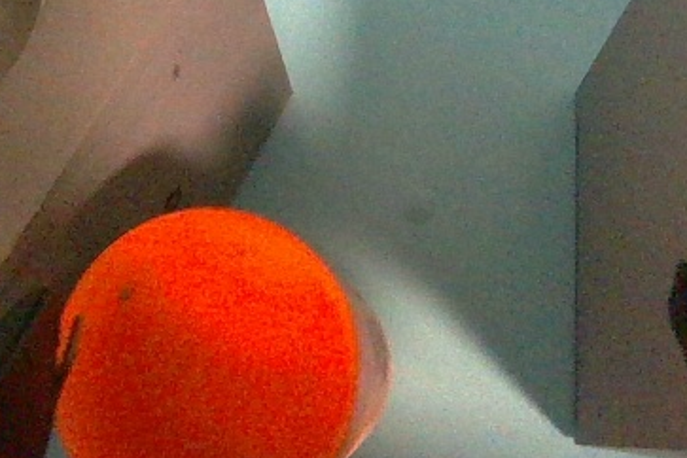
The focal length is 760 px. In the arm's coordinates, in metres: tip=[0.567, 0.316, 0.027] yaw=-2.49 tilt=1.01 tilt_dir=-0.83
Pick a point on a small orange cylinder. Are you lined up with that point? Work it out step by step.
Small orange cylinder: at (214, 366)
Where the gripper would land if lowered vertically: (339, 315)
Error right in the picture ≈ -0.019 m
Error up in the picture ≈ -0.007 m
Picture right, in the arm's axes = (cos(yaw), sin(yaw)) = (cos(-2.49), sin(-2.49)) = (-0.795, -0.606)
Picture up, in the arm's axes = (-sin(yaw), cos(yaw)) = (0.606, -0.795)
Move = error right × picture right + error up × picture up = -0.019 × (-0.795, -0.606) + (-0.007) × (0.606, -0.795) = (0.011, 0.017) m
Target = tip + move = (0.567, 0.316) + (0.011, 0.017) = (0.578, 0.333) m
Length of the move = √(0.011² + 0.017²) = 0.02025 m
Lined up (within 0.02 m)? 0.02025 ≥ 0.02, so no
